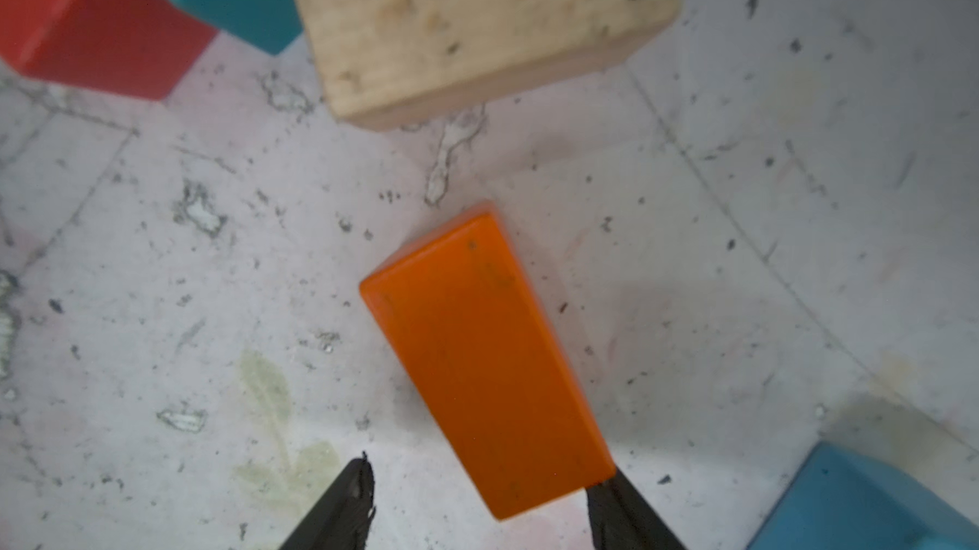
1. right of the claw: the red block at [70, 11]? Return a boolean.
false
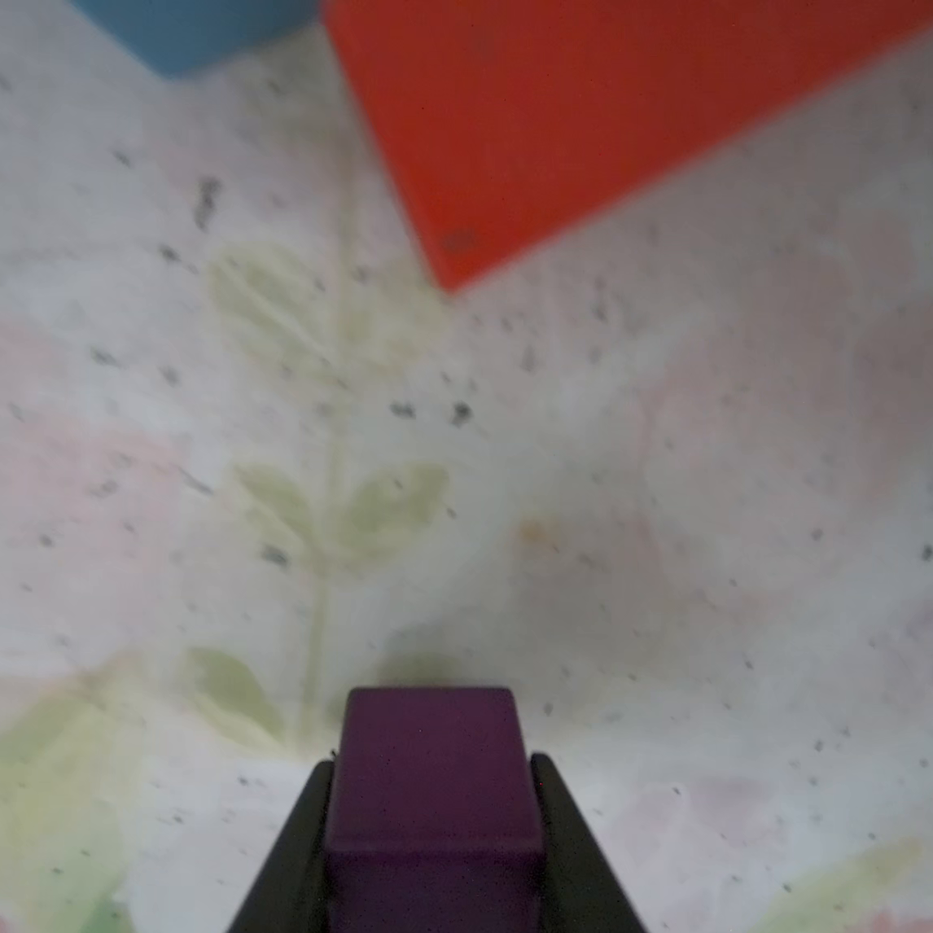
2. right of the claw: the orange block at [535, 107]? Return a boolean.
true
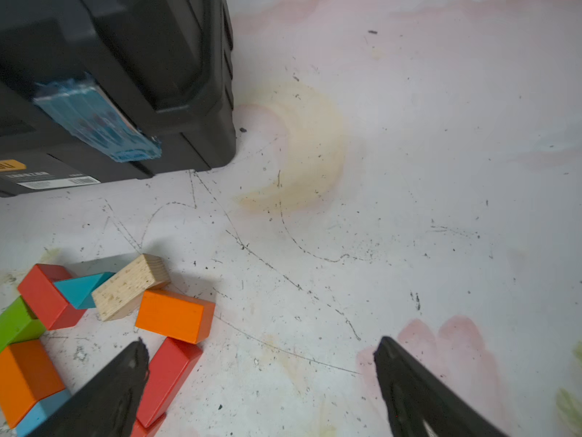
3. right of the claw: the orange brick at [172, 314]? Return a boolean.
false
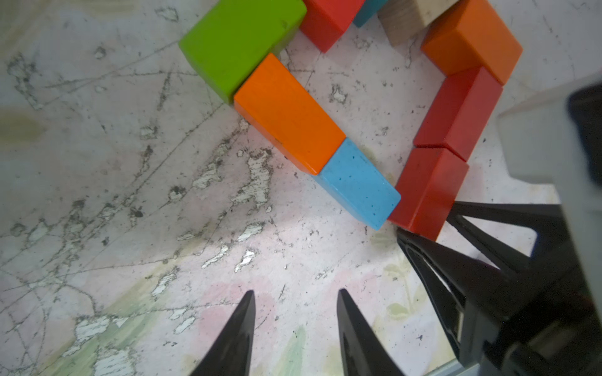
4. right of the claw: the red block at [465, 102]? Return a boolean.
true
